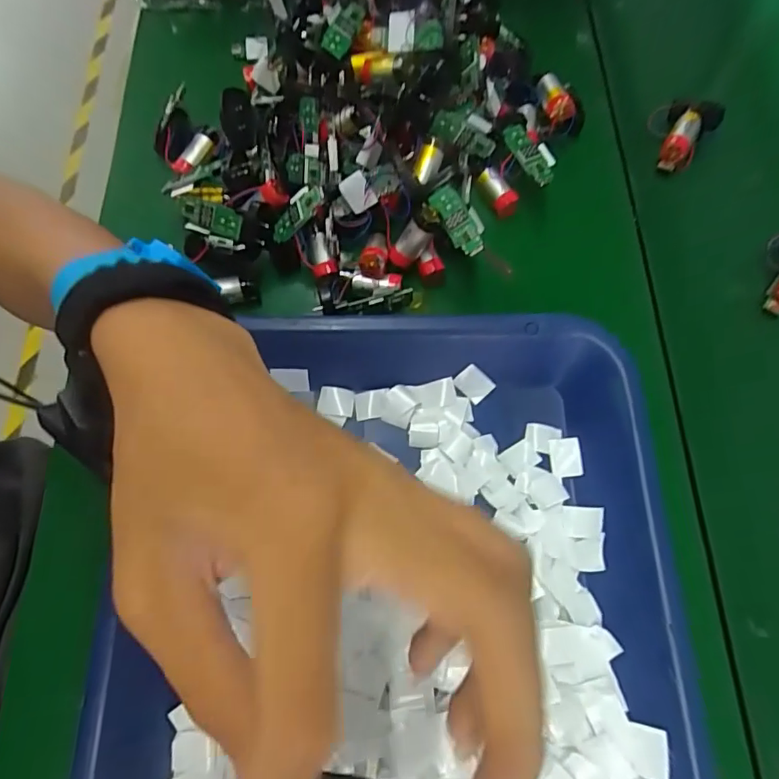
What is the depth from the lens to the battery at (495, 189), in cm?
32.8
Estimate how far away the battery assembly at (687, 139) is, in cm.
34.8
